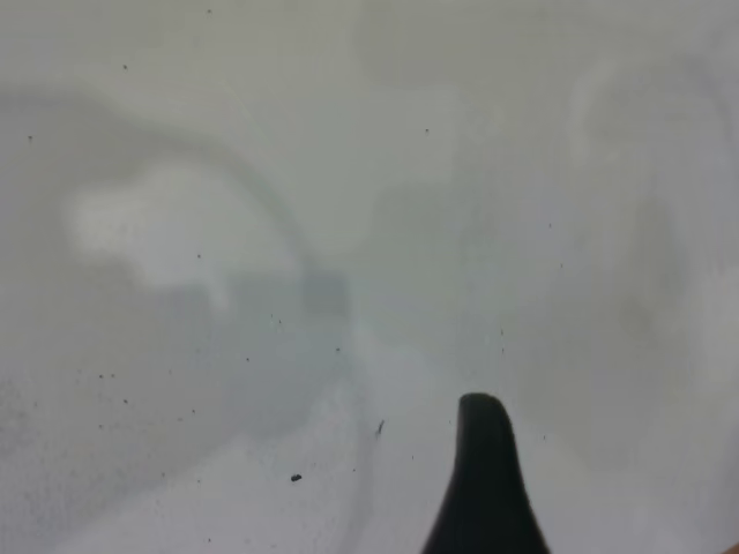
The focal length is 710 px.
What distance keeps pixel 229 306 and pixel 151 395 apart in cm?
3.7

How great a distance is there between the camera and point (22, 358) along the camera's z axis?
208 mm

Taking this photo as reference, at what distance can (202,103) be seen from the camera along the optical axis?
8.72 inches

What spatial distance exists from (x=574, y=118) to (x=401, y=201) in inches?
3.46

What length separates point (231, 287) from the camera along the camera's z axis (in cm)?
23.3

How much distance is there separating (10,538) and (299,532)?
0.306 ft

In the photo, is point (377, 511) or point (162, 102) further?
point (377, 511)

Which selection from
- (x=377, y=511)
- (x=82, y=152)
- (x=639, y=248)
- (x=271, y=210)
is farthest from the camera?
(x=639, y=248)

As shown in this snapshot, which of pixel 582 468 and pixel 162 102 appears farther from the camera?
pixel 582 468

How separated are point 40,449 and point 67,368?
0.025m

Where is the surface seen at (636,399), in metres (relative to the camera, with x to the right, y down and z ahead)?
(0.120, 0.053, 0.330)

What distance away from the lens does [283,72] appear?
9.13 inches

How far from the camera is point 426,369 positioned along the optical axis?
0.273 metres

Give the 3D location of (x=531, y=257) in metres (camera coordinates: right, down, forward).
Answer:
(0.063, -0.011, 0.290)

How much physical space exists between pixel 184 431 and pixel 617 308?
19.4 cm

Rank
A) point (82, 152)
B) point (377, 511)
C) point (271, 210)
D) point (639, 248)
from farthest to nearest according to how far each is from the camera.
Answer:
point (639, 248) > point (377, 511) > point (271, 210) > point (82, 152)

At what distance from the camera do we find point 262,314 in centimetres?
23.9

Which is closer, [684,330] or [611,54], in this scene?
[611,54]

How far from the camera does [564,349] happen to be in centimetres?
30.5

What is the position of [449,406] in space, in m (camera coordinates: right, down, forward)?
(0.029, 0.048, 0.280)

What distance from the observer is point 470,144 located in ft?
0.884

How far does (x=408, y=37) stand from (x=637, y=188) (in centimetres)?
12.9

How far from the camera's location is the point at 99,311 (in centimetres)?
21.6
